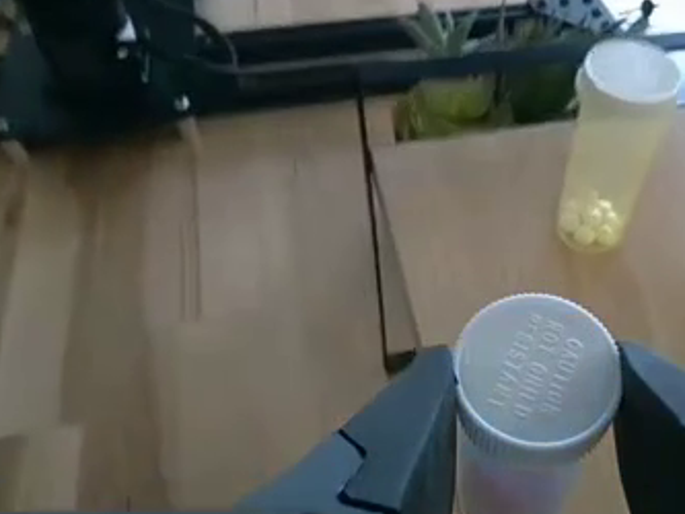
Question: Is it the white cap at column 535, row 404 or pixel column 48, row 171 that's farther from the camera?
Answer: pixel column 48, row 171

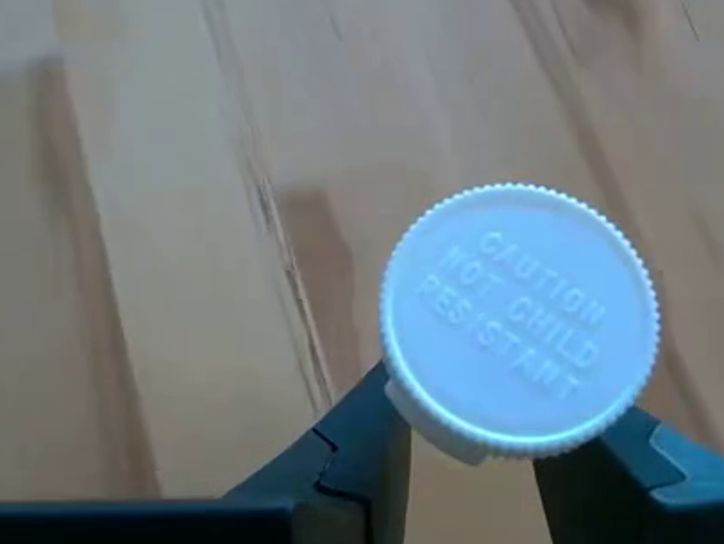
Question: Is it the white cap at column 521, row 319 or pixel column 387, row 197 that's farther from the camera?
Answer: pixel column 387, row 197

